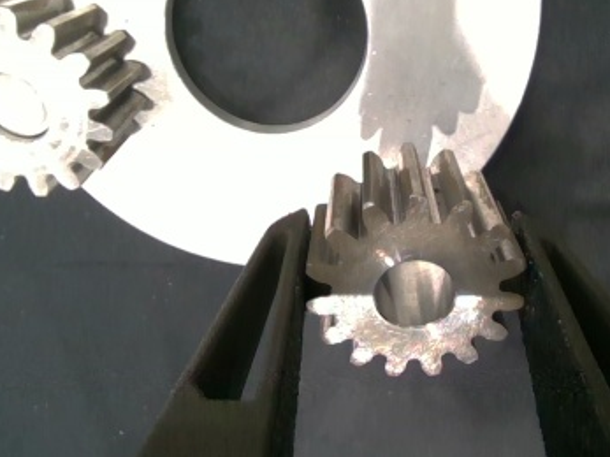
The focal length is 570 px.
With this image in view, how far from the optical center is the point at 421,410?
0.217 m

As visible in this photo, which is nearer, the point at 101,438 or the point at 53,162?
the point at 53,162

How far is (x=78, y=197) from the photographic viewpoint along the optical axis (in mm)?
179

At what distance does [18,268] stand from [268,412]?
148mm

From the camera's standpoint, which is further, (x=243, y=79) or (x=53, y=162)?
(x=243, y=79)

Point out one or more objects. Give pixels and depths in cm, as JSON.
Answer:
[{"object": "smaller gear", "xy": [413, 266], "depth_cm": 10.7}, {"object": "white disc", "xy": [501, 39], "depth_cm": 14.6}]

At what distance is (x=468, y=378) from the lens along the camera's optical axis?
209 millimetres

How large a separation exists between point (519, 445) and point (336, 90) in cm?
16.5

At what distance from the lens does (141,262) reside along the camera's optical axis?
0.620 feet

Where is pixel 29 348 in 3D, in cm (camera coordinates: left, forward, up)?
(9.7, 20.9, -4.3)

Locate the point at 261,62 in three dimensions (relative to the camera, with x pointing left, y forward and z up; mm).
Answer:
(11, 156, 44)

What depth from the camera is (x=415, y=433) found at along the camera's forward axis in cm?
22.4

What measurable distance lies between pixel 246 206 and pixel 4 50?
0.073m

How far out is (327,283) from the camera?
0.107 m

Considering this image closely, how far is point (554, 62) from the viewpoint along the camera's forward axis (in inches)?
5.98

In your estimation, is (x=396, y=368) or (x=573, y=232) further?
(x=573, y=232)

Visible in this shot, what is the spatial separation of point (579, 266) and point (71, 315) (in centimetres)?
16.7

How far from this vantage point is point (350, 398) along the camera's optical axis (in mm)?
215
